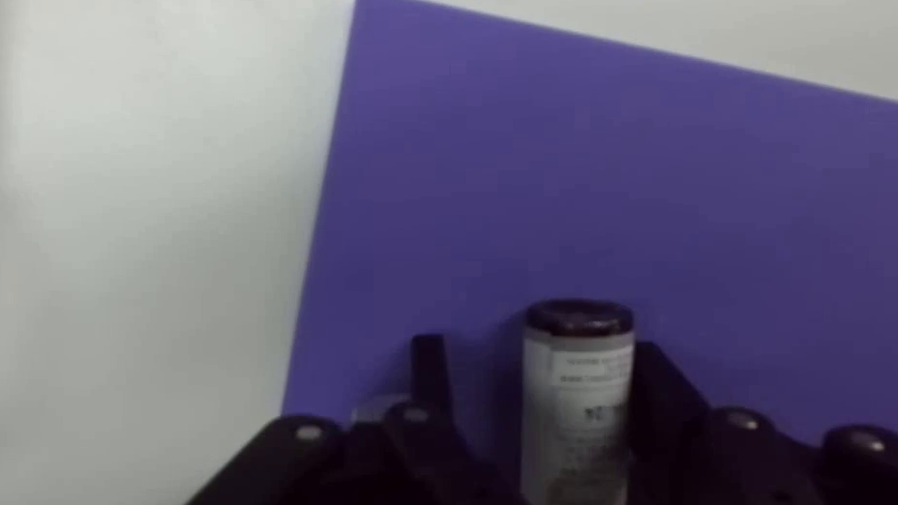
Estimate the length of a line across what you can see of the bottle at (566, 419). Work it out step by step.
True size ~ 2.3 cm
Opposite edges: (522, 419), (627, 420)
Apparent size = sqrt((627 - 522)**2 + (420 - 419)**2) = 105 px
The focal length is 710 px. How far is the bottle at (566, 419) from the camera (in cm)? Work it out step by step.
Distance = focal length * true size / apparent size = 710 * 2.3 / 105 = 15.6 cm
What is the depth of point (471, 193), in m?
0.165
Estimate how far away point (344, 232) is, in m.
0.166
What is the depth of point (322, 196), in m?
0.165
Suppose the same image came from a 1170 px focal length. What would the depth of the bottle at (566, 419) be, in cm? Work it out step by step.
Distance = focal length * true size / apparent size = 1170 * 2.3 / 105 = 25.6 cm
